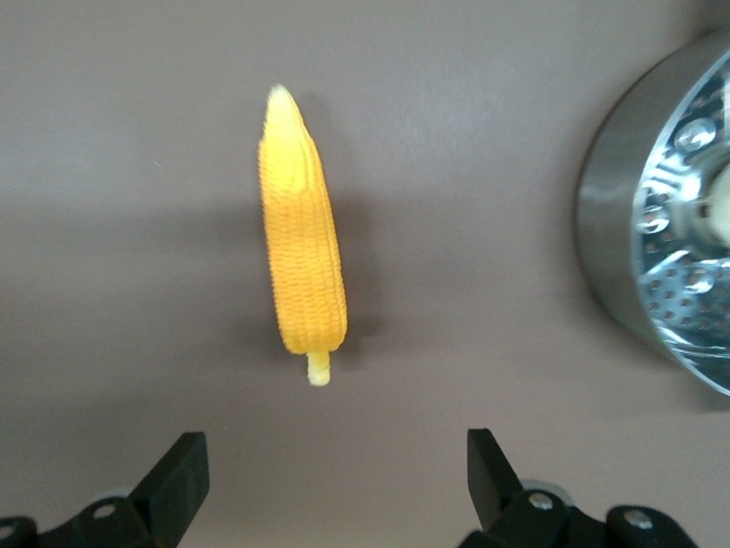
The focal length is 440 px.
* **camera-nearest of pixel <32, 27> and pixel <121, 456>:** pixel <32, 27>
* **depth reading for pixel <695, 477>:** 362 mm
* **pixel <29, 56> distance to camera:** 293 mm
